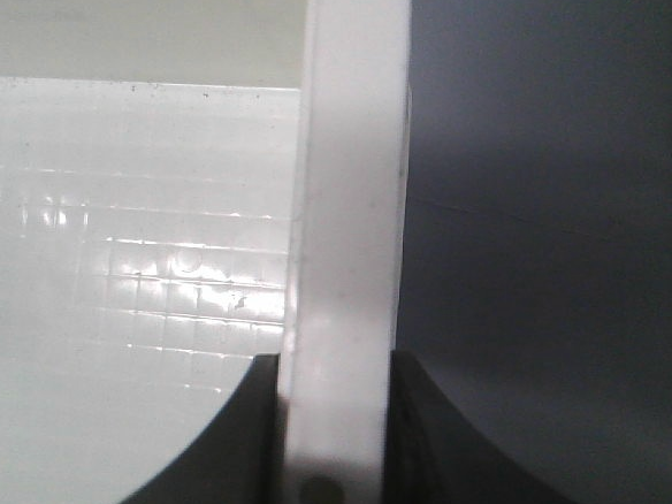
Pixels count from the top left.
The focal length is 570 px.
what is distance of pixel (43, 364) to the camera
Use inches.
24.3

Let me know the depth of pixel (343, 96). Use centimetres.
9.2

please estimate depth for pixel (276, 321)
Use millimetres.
658

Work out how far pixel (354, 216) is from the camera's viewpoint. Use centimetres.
9.0

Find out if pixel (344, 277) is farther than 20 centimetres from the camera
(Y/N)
N

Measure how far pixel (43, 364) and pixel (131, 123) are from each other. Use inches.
10.8

